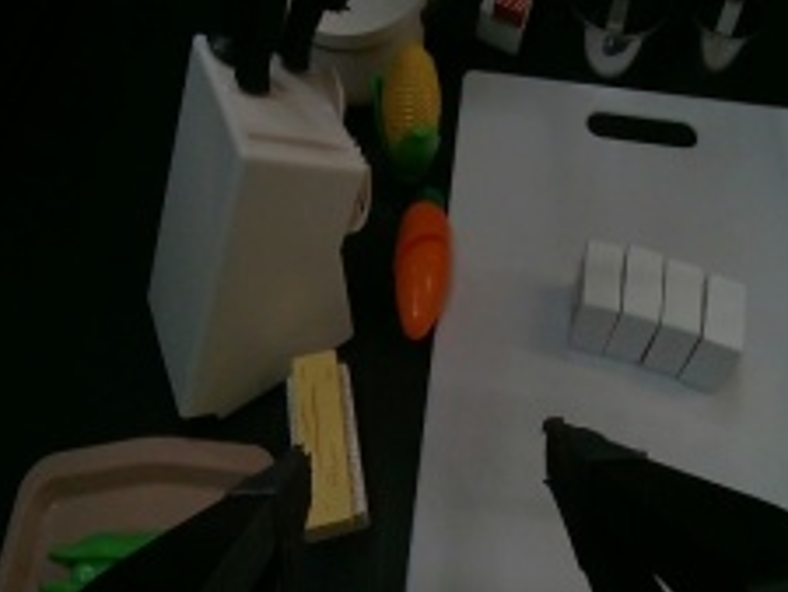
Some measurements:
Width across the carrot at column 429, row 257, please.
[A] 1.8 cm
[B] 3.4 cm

[B] 3.4 cm

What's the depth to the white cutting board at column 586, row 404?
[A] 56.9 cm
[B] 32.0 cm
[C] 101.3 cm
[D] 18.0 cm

[B] 32.0 cm

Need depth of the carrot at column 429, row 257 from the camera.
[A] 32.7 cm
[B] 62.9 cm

[A] 32.7 cm

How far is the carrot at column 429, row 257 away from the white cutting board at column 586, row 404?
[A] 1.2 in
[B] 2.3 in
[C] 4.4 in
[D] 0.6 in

[C] 4.4 in

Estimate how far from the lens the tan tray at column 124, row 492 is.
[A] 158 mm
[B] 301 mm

[B] 301 mm

